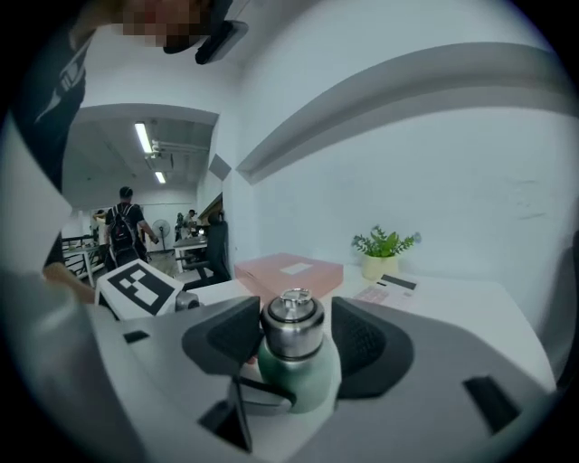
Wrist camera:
From where the picture was taken, the lid located at (291, 325) is about 8.3 cm away.
In this image, the depth of point (315, 305) is roughly 9.5 cm.
Depth-wise, of point (416, 183) and point (298, 240), the nearer is point (416, 183).
In the depth comparison of point (274, 284) and point (297, 224), the closer one is point (274, 284).
Point (306, 219) sits 76.1 cm from the camera.
distance from the lid located at (291, 325) to point (334, 216) is roughly 59.0 cm
Point (334, 216) appears at a camera distance of 62.6 cm.
The straight-line distance between point (274, 284) and point (297, 224) is 54.4 cm.
